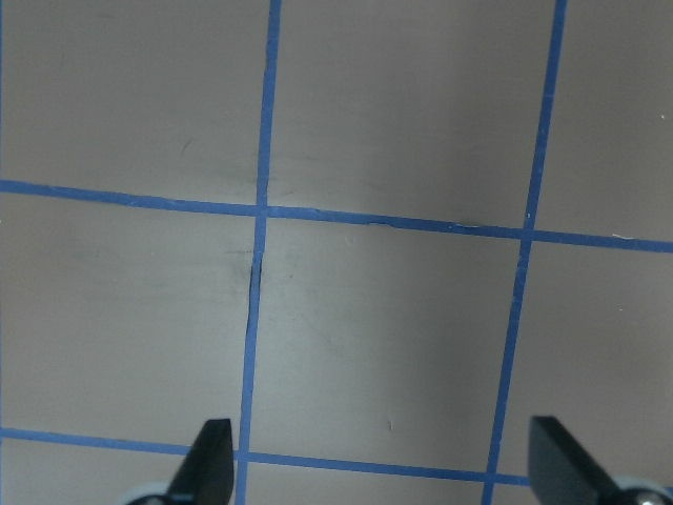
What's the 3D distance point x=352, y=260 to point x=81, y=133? 26.6 centimetres
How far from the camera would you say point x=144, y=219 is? 44.0 centimetres
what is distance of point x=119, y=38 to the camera 41.8 centimetres
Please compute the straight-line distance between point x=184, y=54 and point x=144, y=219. 14.9 centimetres
